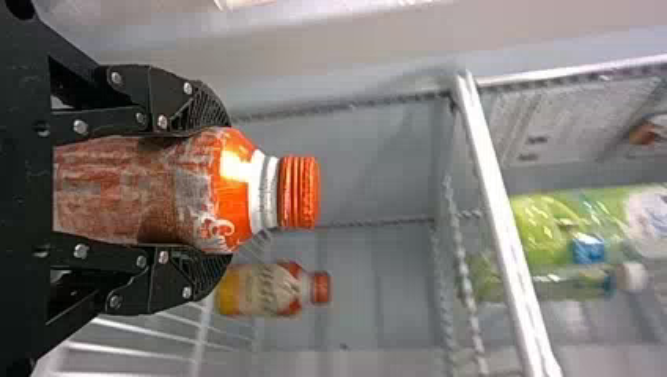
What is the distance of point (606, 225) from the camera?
0.214m

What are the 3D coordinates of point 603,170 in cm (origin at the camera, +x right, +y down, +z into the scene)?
(33.5, -2.1, 42.9)

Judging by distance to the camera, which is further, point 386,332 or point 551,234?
point 386,332

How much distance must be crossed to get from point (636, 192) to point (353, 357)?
39.7 centimetres

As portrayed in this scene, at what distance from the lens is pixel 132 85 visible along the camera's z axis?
0.420ft

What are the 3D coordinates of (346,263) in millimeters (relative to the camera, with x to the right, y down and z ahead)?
(13, 127, 570)

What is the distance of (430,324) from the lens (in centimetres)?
50.7

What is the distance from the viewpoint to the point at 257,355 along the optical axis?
502 millimetres

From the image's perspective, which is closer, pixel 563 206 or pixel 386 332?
pixel 563 206

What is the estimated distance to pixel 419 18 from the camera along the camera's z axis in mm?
255

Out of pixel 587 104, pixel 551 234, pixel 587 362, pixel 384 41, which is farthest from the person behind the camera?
pixel 587 362

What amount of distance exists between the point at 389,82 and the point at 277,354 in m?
0.418

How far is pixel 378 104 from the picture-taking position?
0.328 m

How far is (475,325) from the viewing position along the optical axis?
1.067 feet

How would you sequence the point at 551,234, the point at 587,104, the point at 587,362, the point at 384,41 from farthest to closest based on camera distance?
1. the point at 587,362
2. the point at 587,104
3. the point at 384,41
4. the point at 551,234

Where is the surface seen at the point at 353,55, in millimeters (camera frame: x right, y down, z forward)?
(12, -110, 286)

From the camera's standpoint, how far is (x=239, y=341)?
0.506m

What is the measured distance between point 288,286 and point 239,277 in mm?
59

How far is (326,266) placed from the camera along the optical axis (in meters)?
0.572

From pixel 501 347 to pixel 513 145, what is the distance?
0.909 feet

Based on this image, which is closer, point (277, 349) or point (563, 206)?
point (563, 206)

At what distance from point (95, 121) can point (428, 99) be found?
0.907 ft

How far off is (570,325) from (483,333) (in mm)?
123
